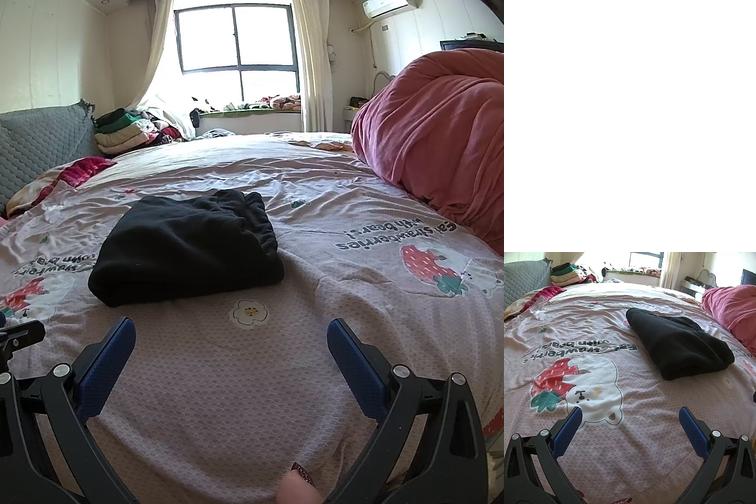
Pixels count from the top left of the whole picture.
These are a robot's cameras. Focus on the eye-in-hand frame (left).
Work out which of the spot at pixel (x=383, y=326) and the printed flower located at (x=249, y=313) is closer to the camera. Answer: spot at pixel (x=383, y=326)
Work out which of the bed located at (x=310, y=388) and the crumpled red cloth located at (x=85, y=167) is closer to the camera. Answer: bed
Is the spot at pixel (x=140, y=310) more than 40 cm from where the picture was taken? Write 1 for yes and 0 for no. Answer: 0
